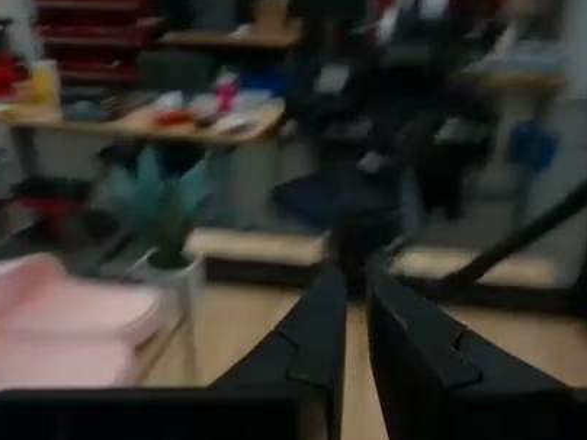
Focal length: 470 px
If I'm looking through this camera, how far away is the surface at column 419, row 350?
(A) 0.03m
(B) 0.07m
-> (B) 0.07m
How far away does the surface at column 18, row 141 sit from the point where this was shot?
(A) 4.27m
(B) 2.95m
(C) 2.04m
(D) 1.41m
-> (B) 2.95m
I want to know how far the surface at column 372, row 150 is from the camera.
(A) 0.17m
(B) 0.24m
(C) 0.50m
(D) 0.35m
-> (C) 0.50m
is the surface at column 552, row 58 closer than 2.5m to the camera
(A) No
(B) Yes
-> (B) Yes
